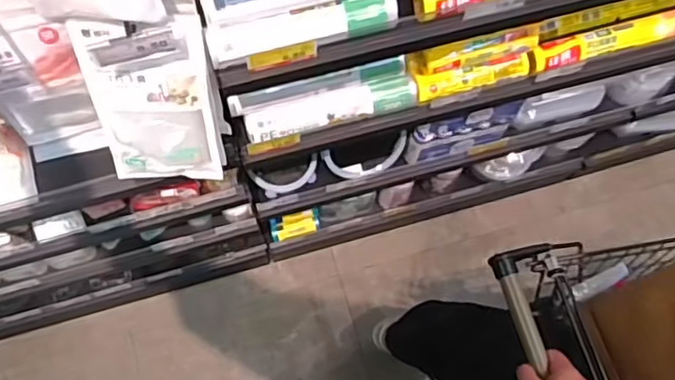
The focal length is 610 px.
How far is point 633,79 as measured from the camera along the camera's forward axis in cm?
138.3

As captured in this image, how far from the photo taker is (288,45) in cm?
83.6

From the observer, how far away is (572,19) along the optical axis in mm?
1158

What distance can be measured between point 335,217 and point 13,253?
30.33 inches

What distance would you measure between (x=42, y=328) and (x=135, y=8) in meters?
1.192

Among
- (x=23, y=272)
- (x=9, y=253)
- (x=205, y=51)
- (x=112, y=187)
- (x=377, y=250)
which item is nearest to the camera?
(x=205, y=51)

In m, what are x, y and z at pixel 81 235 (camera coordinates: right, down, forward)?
(-0.503, 0.092, 1.177)

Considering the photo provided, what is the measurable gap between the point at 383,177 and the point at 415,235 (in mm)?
448

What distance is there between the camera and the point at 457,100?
112.3 cm

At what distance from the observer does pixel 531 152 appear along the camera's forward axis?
5.248 feet

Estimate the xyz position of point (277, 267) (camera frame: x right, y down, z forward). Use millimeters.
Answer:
(-171, 222, 1713)

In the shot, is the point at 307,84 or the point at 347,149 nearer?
the point at 307,84

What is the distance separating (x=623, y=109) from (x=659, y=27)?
1.080 ft

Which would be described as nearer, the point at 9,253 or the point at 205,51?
the point at 205,51

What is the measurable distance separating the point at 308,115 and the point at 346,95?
71mm

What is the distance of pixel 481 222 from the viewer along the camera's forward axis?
5.886 ft

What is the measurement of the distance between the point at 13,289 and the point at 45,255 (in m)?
0.239

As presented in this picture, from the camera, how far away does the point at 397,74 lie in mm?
1057

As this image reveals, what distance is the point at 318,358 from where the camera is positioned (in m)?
1.625

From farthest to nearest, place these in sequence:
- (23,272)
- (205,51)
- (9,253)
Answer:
(23,272)
(9,253)
(205,51)

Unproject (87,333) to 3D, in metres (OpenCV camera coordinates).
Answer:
(-0.691, 0.396, 1.624)

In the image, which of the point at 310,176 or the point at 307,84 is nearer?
the point at 307,84

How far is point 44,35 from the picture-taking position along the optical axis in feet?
2.673
